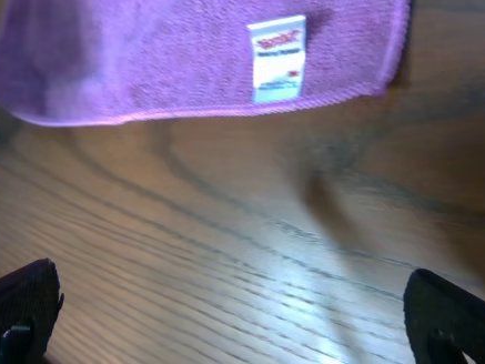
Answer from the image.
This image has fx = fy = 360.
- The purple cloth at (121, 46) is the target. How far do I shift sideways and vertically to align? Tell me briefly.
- I'd say 62 millimetres to the left and 47 millimetres up.
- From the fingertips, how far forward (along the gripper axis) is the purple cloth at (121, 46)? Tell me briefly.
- 138 millimetres from the fingertips.
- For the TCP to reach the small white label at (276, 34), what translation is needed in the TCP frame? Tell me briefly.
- Approximately 18 millimetres to the right, 58 millimetres up and 77 millimetres forward.
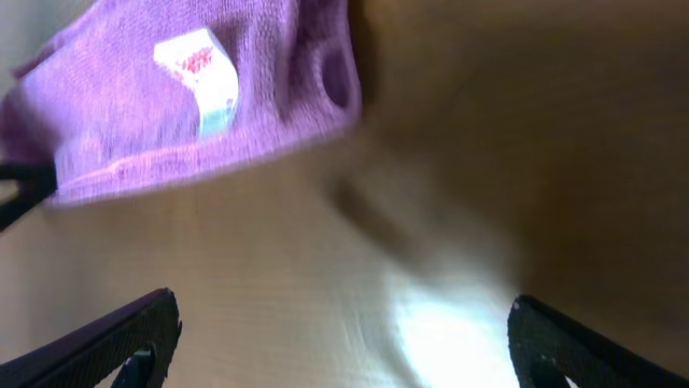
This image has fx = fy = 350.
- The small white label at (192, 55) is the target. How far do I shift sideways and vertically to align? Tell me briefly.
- I'd say 56 millimetres to the left and 64 millimetres up.
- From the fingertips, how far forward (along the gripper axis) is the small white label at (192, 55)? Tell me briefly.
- 68 millimetres from the fingertips.
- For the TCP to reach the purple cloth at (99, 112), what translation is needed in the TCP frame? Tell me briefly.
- Approximately 136 millimetres to the left, 31 millimetres up and 122 millimetres forward.
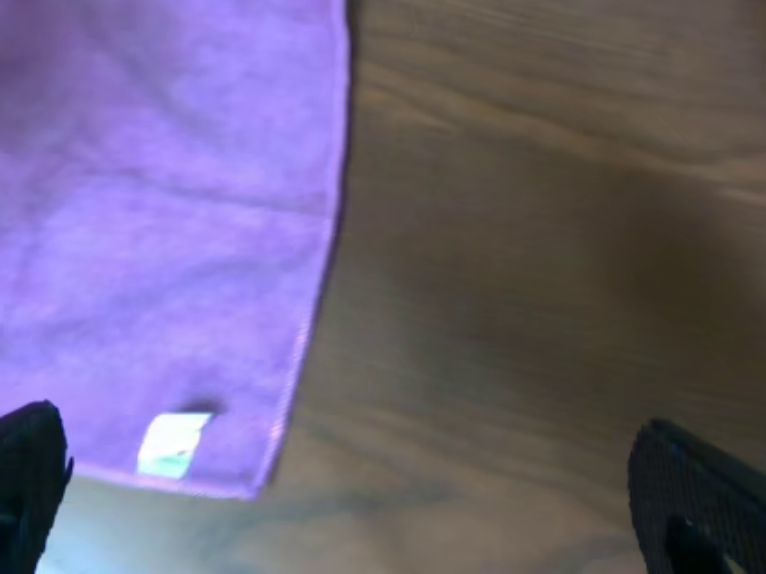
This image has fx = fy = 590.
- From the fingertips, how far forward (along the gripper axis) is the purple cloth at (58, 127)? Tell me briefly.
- 233 millimetres from the fingertips.
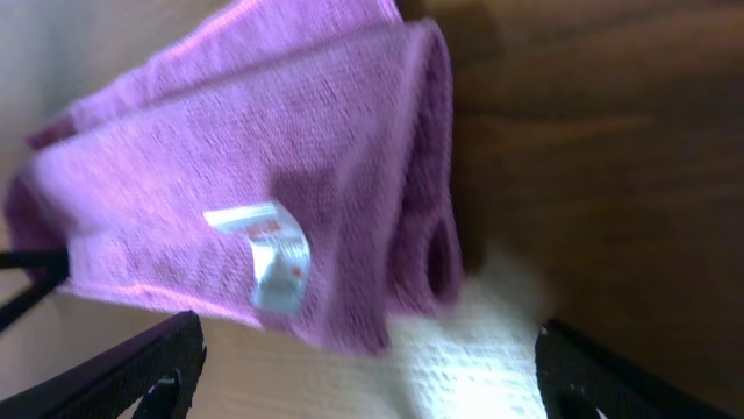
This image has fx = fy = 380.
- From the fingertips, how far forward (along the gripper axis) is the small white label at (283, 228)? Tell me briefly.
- 22 millimetres from the fingertips.
